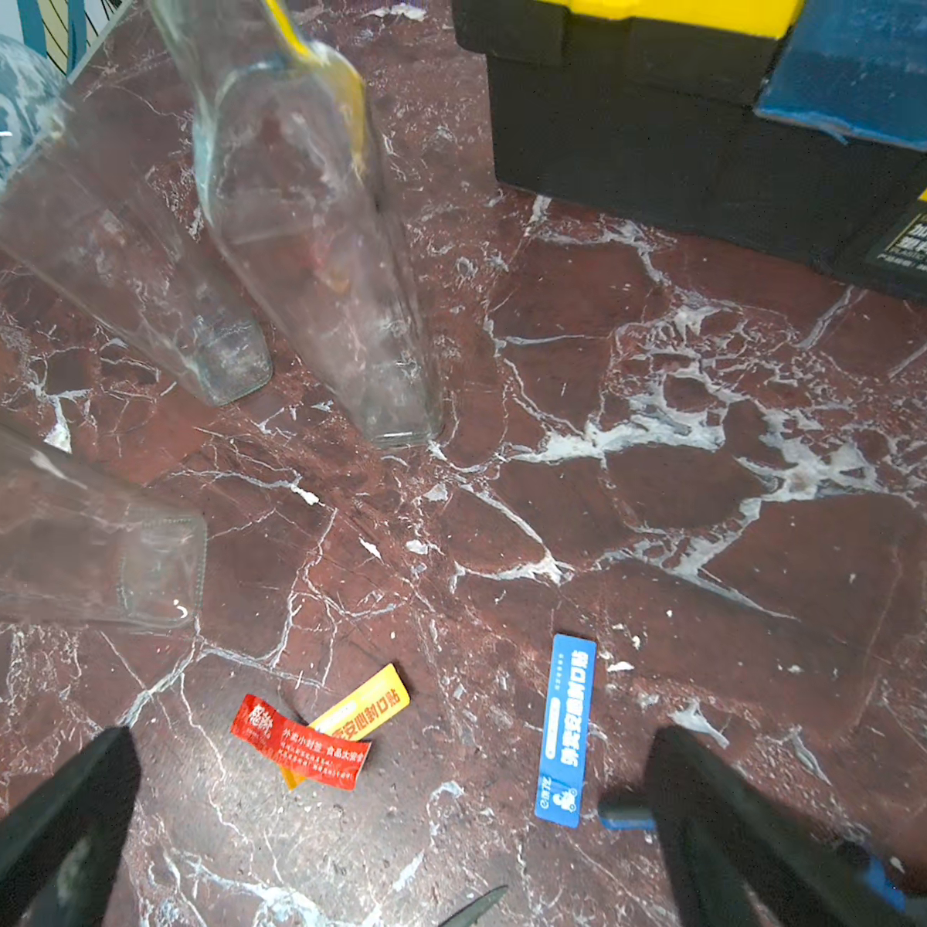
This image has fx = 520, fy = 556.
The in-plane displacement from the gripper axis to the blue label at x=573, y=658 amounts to 9.4 centimeters right and 11.7 centimeters down.
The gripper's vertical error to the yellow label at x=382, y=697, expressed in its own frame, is 14.6 centimeters down.
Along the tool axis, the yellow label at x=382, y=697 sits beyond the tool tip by 13.6 centimeters.
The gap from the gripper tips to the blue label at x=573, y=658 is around 20.1 centimeters.
